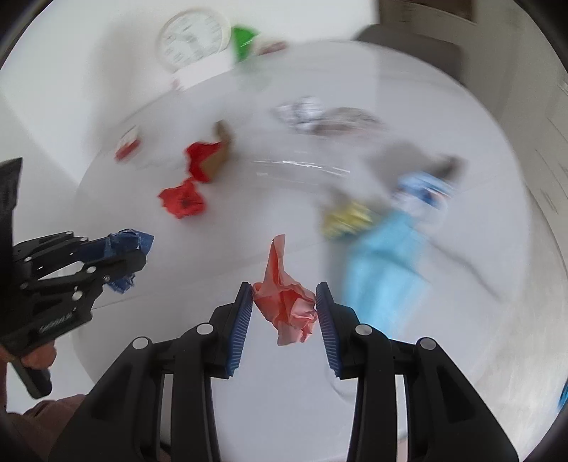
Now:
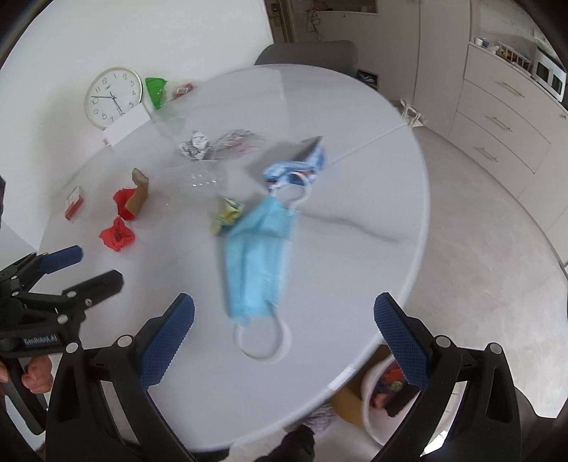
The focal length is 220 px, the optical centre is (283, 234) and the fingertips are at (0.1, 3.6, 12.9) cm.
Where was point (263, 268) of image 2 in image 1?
[391, 305]
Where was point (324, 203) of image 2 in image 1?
[452, 237]
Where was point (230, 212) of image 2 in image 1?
[353, 217]
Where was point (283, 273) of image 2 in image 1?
[409, 318]
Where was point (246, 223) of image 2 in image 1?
[378, 241]
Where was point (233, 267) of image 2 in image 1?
[353, 292]
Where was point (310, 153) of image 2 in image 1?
[451, 174]
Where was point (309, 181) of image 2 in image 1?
[446, 207]
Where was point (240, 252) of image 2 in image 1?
[367, 277]
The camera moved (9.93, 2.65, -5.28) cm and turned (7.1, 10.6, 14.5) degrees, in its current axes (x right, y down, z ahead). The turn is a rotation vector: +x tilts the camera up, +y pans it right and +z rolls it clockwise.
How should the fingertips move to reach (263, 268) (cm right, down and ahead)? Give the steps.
In image 1: (391, 305)
Lens distortion: too large to triangulate
Estimated depth ≈ 23.0 cm
Right of the camera = (x - centre x) · depth / focal length = (263 - 283) · 23.0 / 220 = -2.1 cm
Down from the camera = (y - centre y) · depth / focal length = (268 - 234) · 23.0 / 220 = 3.6 cm
From the fingertips = (right, down, depth) - fingertips = (-2.1, 3.6, 23.0) - (0.1, 3.6, 12.9) = (-2.2, 0.0, 10.1) cm
Between the fingers? no
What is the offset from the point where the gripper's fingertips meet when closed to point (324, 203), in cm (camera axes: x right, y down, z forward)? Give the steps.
In image 1: (452, 237)
Lens distortion: too large to triangulate
Estimated depth ≈ 28.9 cm
Right of the camera = (x - centre x) · depth / focal length = (324 - 283) · 28.9 / 220 = 5.4 cm
Down from the camera = (y - centre y) · depth / focal length = (203 - 234) · 28.9 / 220 = -4.1 cm
From the fingertips = (right, down, depth) - fingertips = (5.4, -4.1, 28.9) - (0.1, 3.6, 12.9) = (5.3, -7.7, 16.0) cm
Between the fingers? no
